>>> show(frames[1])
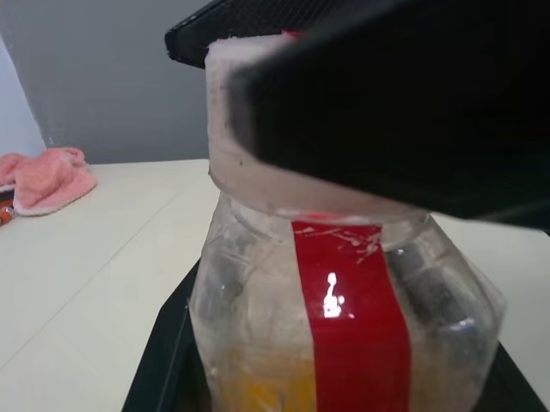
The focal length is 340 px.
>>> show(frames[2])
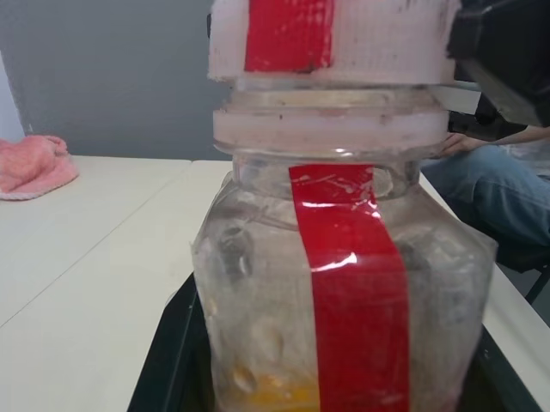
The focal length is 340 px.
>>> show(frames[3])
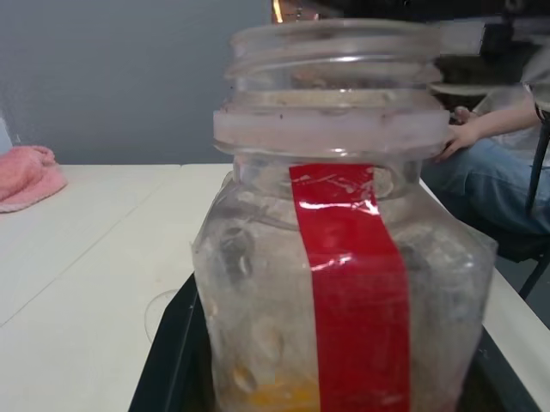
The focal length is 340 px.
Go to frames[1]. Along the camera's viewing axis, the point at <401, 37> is 4.8 cm out.
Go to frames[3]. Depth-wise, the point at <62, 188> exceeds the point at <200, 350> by 46.0 cm.
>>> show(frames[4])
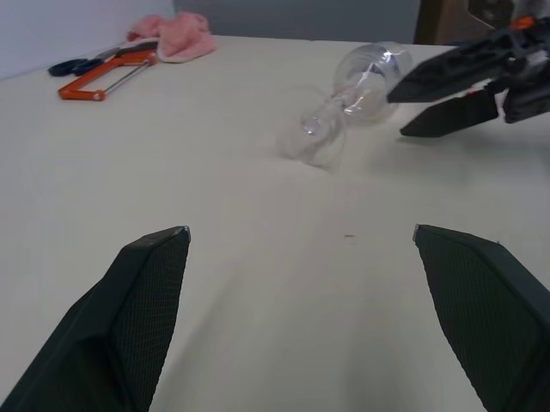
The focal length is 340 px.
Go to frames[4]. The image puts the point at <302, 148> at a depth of 30.4 cm.
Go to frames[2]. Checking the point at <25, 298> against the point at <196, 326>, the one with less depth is the point at <196, 326>.
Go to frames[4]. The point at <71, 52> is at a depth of 61.8 cm.
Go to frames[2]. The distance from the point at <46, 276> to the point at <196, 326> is 30.8 cm.
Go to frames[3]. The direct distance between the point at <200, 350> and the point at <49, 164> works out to 63.6 cm.
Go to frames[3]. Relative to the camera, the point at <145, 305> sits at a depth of 27.3 cm.
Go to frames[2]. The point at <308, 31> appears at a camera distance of 6.6 cm.
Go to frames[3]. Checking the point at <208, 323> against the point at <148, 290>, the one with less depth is the point at <208, 323>.
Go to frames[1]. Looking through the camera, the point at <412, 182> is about 6.3 cm away.
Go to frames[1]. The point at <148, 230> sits 38.5 cm from the camera.
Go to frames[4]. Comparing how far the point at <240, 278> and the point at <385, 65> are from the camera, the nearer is the point at <240, 278>.
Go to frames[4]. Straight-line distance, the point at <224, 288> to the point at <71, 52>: 64.3 cm.
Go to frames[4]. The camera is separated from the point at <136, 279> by 6.7 cm.
